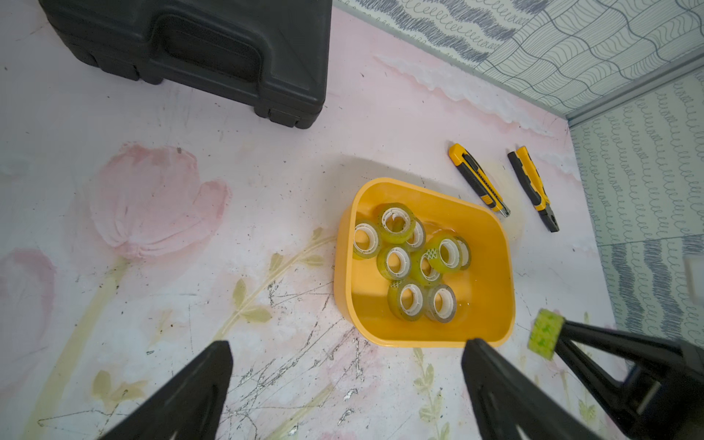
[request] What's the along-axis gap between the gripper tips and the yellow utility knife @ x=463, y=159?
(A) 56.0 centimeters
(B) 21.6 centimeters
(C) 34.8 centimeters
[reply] C
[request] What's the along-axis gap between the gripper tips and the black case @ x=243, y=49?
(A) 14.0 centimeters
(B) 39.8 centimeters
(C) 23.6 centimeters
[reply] C
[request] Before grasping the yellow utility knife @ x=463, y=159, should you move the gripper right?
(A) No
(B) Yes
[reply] B
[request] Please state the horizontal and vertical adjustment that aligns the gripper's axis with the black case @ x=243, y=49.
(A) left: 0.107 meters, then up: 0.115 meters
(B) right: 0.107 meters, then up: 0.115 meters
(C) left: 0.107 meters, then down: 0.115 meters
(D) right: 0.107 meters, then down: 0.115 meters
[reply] A
